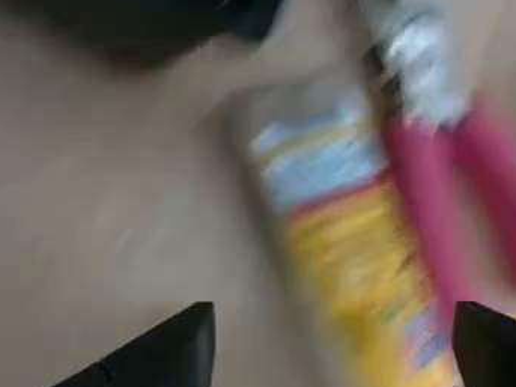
- After img = np.flipud(img), which side of the red-handled pliers located at (507, 190) is the yellow block located at (352, 258) on, left or right?
= left
- Which is safer from a crop that removes the top part of the photo, the yellow block located at (352, 258) or the red-handled pliers located at (507, 190)?
= the yellow block
- Suppose the red-handled pliers located at (507, 190) gets bumped rightward in the photo. Does that move it toward the centre?
= no
- Assuming x increases rightward, does the yellow block located at (352, 258) have a smaller x-coordinate than the image's centre pixel?
= no
